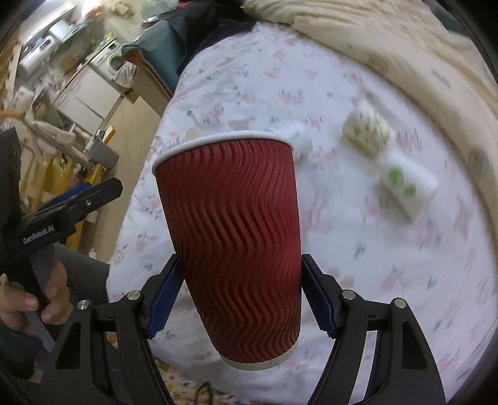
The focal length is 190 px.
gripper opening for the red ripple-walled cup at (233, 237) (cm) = 6.6
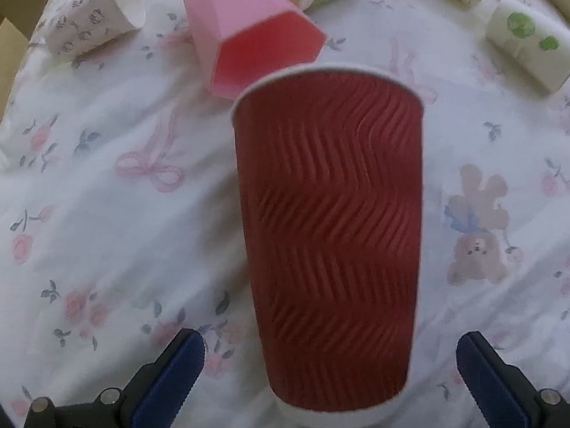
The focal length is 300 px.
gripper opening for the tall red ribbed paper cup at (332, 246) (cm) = 6.8
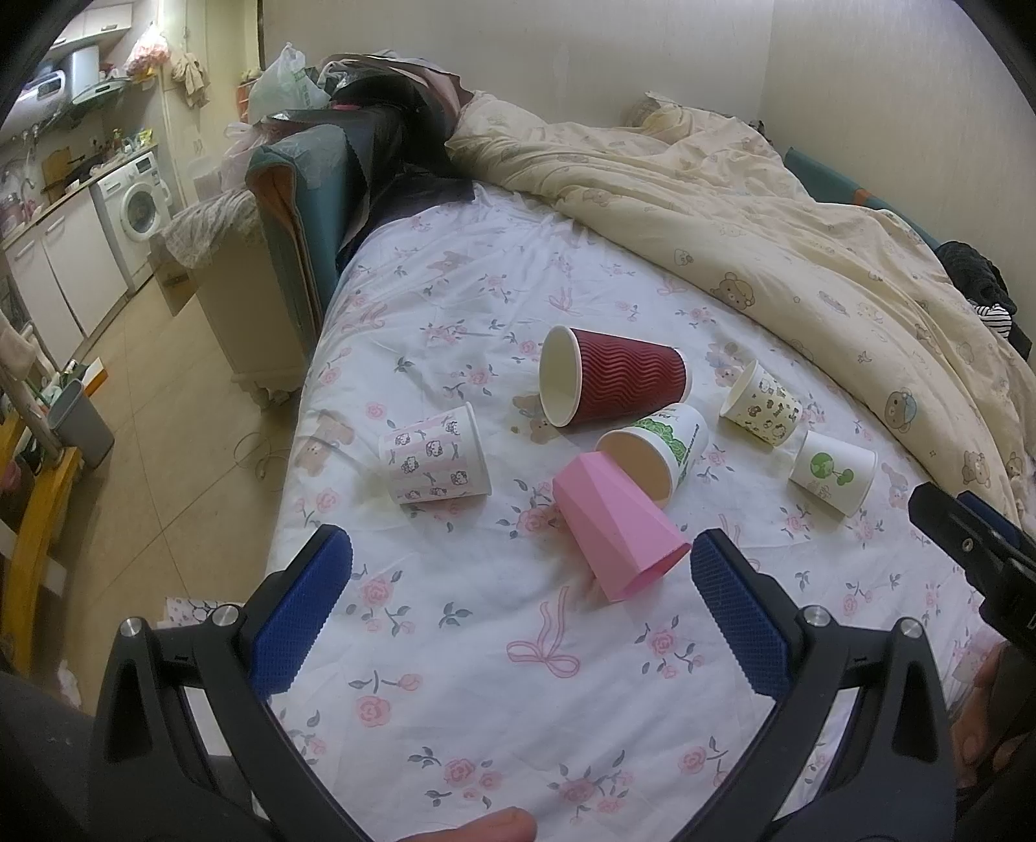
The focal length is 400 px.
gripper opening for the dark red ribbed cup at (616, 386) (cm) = 7.6
